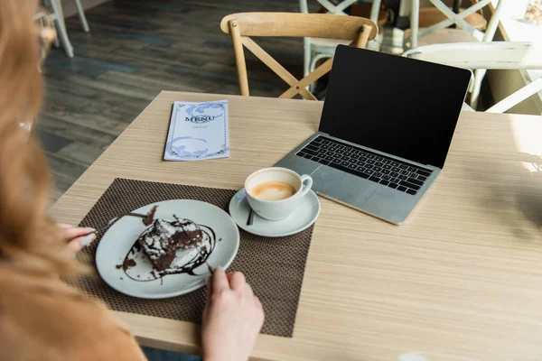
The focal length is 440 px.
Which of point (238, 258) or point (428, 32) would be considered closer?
point (238, 258)

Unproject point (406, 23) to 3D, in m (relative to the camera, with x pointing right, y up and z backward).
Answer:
(0.98, 1.13, -3.13)

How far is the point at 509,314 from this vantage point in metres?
0.59

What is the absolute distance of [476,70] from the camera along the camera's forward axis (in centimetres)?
216

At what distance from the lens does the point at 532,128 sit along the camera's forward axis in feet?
3.23

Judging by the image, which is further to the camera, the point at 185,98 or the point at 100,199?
the point at 185,98

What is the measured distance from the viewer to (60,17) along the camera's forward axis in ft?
11.0

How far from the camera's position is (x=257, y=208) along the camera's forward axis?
74 cm

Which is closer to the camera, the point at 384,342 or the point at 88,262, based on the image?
the point at 384,342

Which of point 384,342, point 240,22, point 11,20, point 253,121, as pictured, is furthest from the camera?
point 240,22

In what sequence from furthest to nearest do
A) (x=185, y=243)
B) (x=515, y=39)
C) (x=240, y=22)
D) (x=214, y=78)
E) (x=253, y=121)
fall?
(x=214, y=78) > (x=515, y=39) > (x=240, y=22) > (x=253, y=121) > (x=185, y=243)

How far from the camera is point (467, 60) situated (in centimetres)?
116

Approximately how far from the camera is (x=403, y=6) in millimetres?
3082

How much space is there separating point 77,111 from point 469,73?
8.23 feet

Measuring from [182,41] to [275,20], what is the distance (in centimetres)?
270

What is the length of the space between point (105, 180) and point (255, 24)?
2.34ft

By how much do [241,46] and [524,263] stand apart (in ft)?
3.26

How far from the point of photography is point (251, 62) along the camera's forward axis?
10.7 ft

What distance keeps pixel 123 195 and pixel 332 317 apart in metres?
0.47

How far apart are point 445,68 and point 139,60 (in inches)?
121

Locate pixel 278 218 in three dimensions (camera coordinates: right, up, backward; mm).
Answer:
(13, -66, -750)

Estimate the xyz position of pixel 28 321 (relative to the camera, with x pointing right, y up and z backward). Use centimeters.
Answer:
(-19, -11, -34)

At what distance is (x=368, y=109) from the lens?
934mm
